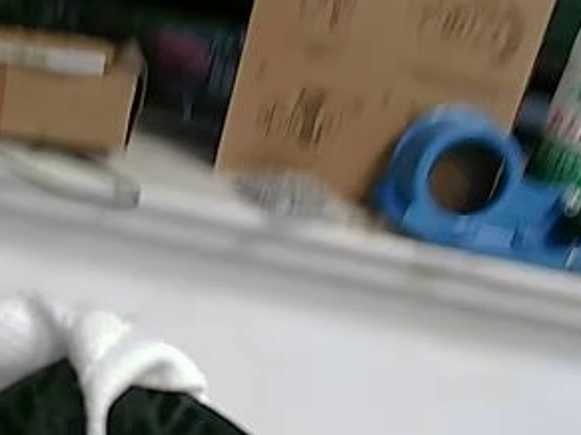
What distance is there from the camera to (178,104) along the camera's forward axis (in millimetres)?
679

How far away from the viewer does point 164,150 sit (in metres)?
0.587

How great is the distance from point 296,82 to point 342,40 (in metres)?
0.037

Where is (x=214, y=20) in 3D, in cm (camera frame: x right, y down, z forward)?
(-6.5, -16.9, 77.2)

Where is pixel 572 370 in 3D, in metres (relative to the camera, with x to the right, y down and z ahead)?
(0.172, 0.094, 0.587)

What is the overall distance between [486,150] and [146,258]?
0.738 feet

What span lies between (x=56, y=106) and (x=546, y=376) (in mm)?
341

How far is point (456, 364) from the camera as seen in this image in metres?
0.576

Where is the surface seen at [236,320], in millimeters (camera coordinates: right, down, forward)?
(-33, 62, 547)

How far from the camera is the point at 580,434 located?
60.0 centimetres

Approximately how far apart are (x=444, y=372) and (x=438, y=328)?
0.030 meters

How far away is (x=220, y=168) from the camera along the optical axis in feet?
1.871

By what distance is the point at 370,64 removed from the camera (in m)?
0.569

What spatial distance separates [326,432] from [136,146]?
0.715 ft

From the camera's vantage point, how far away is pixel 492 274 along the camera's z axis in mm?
555

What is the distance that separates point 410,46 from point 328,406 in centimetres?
22.8

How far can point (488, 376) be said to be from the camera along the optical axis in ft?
1.905

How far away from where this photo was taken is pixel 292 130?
0.572 m
